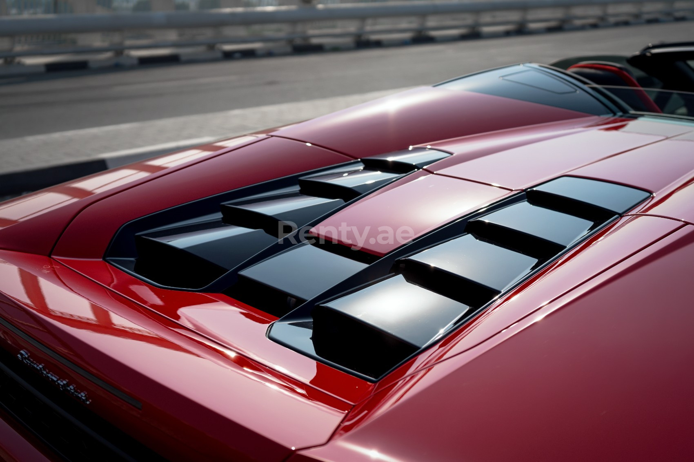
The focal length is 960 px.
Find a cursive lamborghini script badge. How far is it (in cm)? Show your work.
Location: (53, 378)
Opposite edges: (18, 353), (90, 402)
Span in the image = √((90 − 18)² + (402 − 353)²) = 87 px
Real span ≈ 17.0 cm
Depth = focal length × real span / span in the image = 960 × 17.0 / 87 = 187.6 cm
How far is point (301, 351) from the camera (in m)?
1.911
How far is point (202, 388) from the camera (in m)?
1.733
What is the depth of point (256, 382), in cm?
176.5
